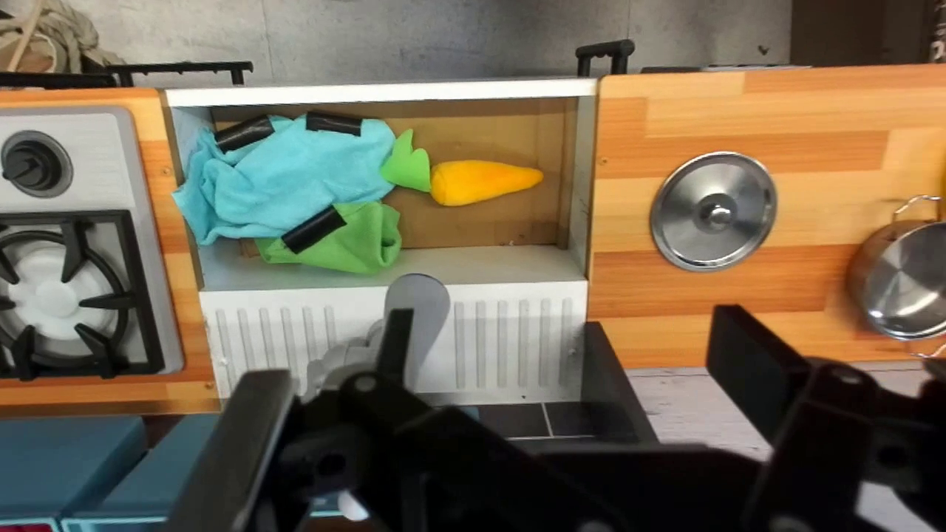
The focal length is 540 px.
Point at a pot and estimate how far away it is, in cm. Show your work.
Pixel: (913, 281)
Edge pixels: (896, 210), (896, 338)
Size in the image = 338 - 210 = 128 px
Real size: about 10.7 cm
Distance = focal length * real size / size in the image = 540 * 10.7 / 128 = 45.1 cm
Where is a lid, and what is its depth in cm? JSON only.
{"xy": [712, 213], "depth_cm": 43.8}
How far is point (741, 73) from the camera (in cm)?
40.3
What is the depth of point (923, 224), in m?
0.431
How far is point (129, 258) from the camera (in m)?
0.429
